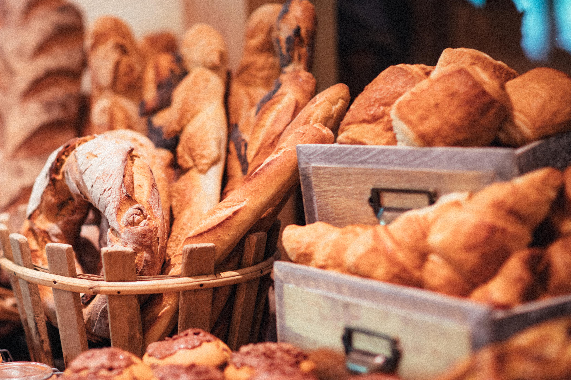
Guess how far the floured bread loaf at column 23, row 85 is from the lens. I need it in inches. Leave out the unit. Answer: 52.6
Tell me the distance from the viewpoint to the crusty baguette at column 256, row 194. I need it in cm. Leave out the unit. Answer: 89.4
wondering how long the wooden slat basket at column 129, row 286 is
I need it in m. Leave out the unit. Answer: 0.262
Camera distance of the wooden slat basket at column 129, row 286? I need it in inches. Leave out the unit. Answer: 33.3
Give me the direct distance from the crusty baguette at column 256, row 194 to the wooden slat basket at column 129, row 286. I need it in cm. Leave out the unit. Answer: 16.6
